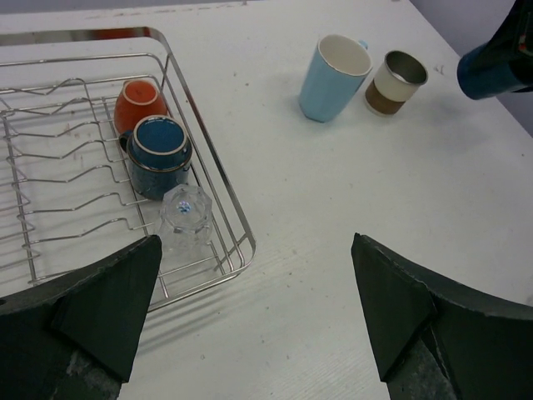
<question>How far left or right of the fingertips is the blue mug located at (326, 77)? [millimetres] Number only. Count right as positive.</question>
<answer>85</answer>
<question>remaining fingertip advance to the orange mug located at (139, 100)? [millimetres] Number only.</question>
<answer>245</answer>
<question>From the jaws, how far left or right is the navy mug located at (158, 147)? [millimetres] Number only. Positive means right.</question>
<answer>-99</answer>
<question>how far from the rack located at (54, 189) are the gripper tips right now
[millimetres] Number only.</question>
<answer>334</answer>
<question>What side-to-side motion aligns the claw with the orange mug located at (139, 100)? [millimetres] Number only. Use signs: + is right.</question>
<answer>-137</answer>
